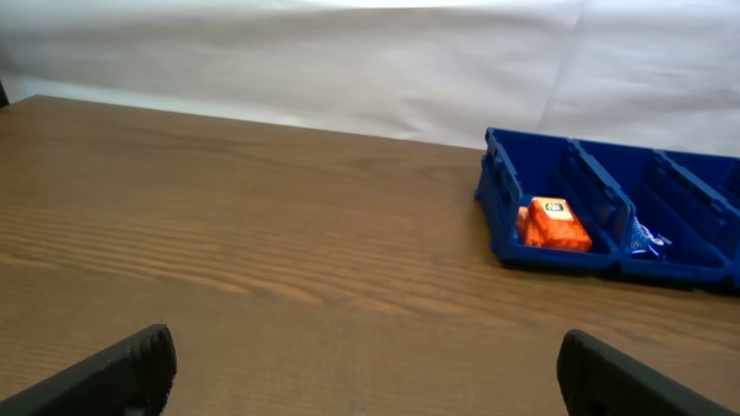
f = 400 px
Q1. Depth reading at the orange candy located at (x=552, y=223)? A rough figure will do.
A1. 373mm

Q2. What's the 3D distance the orange candy located at (x=552, y=223) to the tray located at (x=588, y=168)? A rough figure will do.
A2. 81mm

Q3. Measure how far the surface at (x=196, y=270) and the surface at (x=409, y=349) are from each other. A rough figure will do.
A3. 189mm

Q4. For this image, determine the depth of the tray located at (x=588, y=168). A rough figure will do.
A4. 405mm

Q5. Estimate the camera's range to the surface at (x=633, y=322). A rough figure will do.
A5. 342mm

Q6. the depth at the surface at (x=76, y=307)? A rough figure will do.
A6. 290mm

Q7. At what distance from the camera does the surface at (x=409, y=349) appear? A rough figure will do.
A7. 293mm

Q8. the depth at the surface at (x=285, y=25)? A rough figure will do.
A8. 530mm

